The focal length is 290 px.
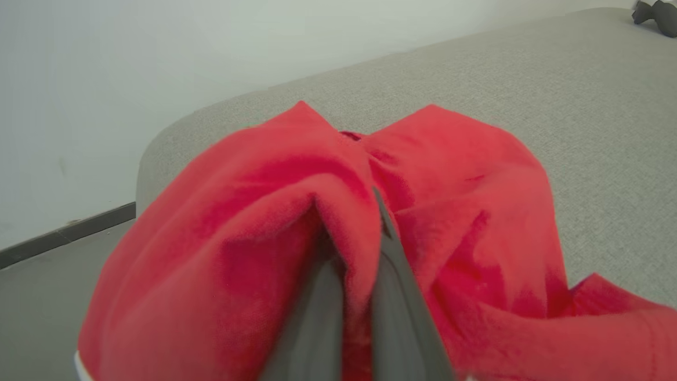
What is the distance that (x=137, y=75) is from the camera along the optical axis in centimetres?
53.6

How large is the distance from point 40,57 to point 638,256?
0.799 meters

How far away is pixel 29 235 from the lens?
0.637 meters

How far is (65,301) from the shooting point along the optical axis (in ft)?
2.002

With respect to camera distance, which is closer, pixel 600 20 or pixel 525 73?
pixel 525 73

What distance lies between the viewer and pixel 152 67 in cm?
53.9

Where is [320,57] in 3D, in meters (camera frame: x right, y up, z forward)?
(-0.040, 0.296, 0.660)

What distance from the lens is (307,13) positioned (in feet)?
1.934

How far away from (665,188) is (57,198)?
98.7 centimetres

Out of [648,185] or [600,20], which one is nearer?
[648,185]

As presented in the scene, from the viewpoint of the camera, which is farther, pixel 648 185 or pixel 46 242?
pixel 46 242

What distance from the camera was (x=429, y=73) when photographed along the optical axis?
0.372 m

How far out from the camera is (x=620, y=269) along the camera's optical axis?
197 millimetres

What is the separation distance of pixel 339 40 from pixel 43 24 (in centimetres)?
50.9

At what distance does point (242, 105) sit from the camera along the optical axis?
1.284 ft

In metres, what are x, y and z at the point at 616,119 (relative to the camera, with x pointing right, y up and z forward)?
(0.312, 0.081, 0.312)

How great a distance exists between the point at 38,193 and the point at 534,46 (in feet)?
3.157

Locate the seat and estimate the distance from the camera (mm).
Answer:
[551,95], 343 mm
